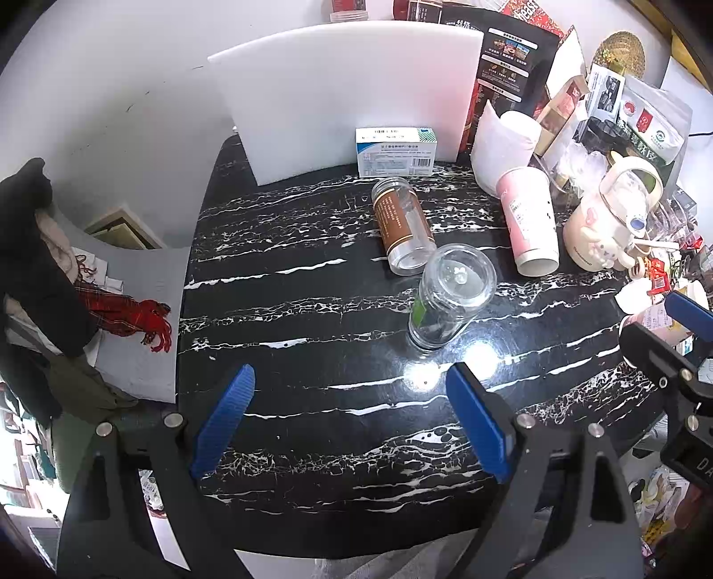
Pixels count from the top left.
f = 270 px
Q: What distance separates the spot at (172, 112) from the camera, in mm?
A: 448
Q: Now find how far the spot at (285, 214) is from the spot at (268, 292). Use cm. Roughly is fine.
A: 13
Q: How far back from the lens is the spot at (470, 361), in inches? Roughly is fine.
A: 11
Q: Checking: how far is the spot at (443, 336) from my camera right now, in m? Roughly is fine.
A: 0.25
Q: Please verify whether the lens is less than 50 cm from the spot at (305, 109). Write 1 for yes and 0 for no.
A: 1
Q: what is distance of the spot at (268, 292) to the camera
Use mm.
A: 353
